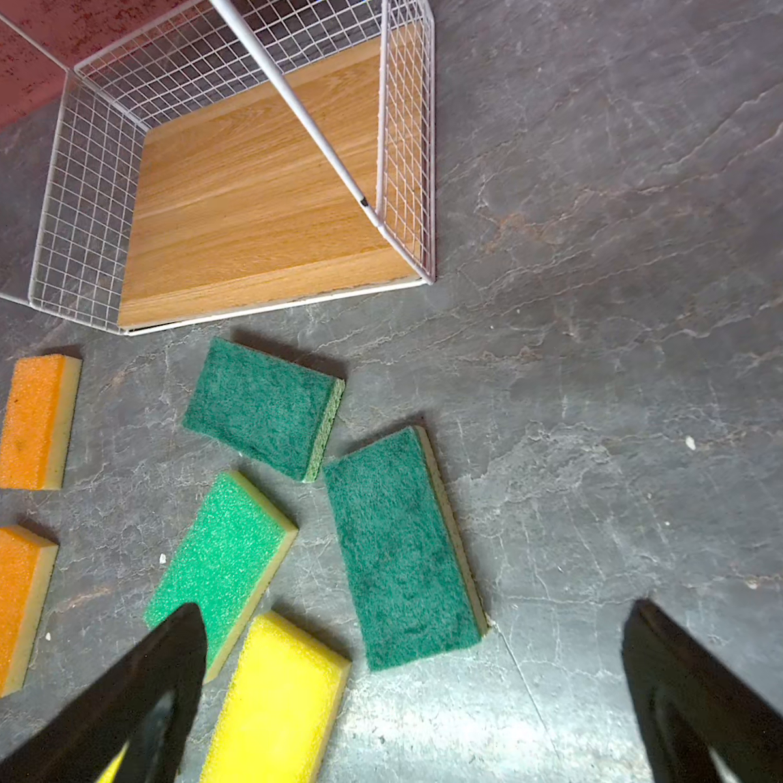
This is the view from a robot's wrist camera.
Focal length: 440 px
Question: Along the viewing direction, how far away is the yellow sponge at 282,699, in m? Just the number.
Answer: 0.26

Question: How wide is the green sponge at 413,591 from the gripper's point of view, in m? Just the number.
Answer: 0.07

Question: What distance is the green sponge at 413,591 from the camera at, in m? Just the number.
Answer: 0.25

